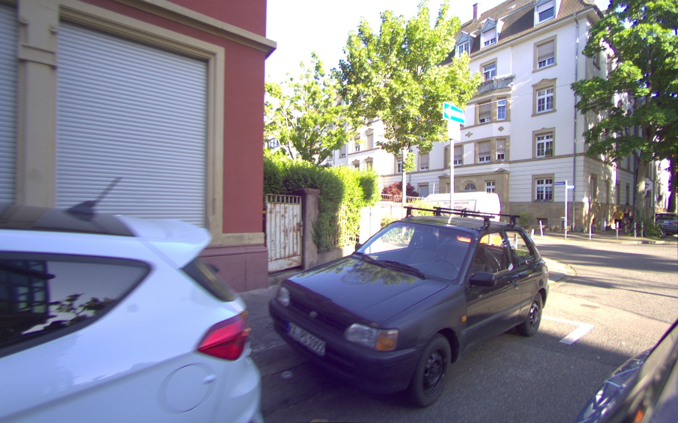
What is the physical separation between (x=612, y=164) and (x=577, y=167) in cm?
677

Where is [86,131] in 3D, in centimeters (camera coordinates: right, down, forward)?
(-313, -92, 442)

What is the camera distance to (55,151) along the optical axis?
4.19 meters

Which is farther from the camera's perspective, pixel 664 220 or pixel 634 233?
pixel 664 220

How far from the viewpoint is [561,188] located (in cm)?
2426

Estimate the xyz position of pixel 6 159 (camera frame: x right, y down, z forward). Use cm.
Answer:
(-371, -53, 397)

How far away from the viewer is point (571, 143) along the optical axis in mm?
23722

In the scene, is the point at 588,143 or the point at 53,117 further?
the point at 588,143

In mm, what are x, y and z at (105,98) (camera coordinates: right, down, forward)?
(-2996, -1367, 4576)

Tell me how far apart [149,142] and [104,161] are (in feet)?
2.04

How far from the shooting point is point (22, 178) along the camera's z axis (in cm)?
394

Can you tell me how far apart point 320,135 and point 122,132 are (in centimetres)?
1762

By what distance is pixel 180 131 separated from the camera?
5.20 meters

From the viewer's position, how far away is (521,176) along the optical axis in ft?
87.5

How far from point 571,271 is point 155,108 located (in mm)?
9680

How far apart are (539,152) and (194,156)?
88.3ft

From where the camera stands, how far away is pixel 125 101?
15.5 feet

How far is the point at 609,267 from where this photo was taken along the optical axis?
9.20 metres

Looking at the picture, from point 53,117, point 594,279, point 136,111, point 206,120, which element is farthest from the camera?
point 594,279

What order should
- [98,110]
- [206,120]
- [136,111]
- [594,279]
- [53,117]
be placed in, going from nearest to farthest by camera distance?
[53,117] → [98,110] → [136,111] → [206,120] → [594,279]

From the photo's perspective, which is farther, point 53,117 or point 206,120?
point 206,120

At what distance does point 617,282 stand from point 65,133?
1010 cm

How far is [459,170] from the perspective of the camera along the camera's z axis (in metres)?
30.7
